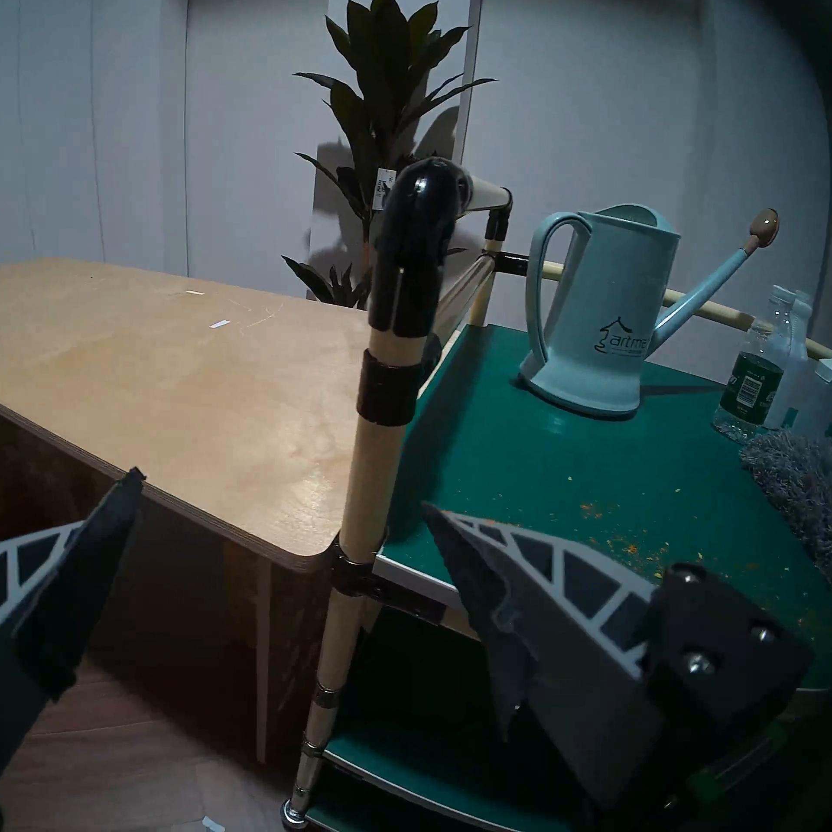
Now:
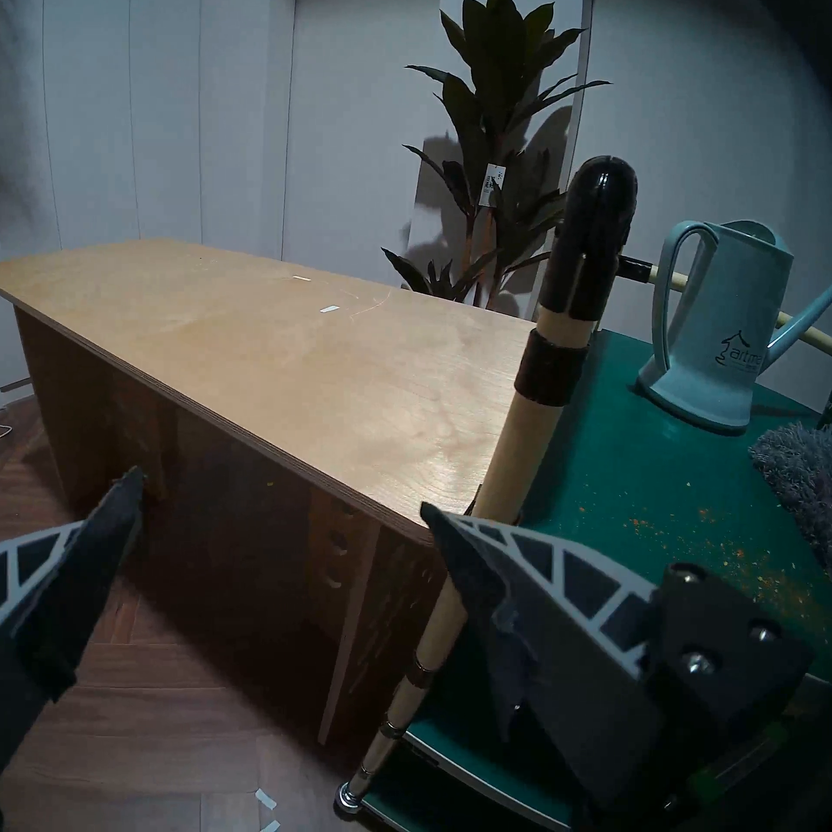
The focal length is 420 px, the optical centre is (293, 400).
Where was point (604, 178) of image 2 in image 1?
[421, 183]
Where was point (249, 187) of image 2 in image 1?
[148, 199]
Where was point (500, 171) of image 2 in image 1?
[391, 175]
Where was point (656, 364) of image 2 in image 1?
[535, 357]
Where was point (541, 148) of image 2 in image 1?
[430, 150]
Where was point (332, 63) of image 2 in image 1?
[225, 72]
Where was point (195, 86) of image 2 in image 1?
[87, 99]
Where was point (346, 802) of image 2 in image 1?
[291, 818]
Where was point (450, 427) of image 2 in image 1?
[329, 440]
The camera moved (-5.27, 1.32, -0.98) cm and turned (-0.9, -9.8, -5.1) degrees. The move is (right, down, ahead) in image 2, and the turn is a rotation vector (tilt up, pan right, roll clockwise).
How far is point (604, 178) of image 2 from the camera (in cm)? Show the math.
Match in image 1: (421, 183)
Lens distortion: too large to triangulate
Estimated depth ≈ 17.3 cm
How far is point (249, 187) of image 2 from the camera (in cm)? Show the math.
Match in image 1: (148, 199)
Lens distortion: small
With the camera's turn undone = (148, 199) rotated by (0.9, 9.8, 5.1) degrees = (242, 190)
Parallax in x = 242 - 249 = -7 px, too small to triangulate
Estimated depth ≈ 206.9 cm
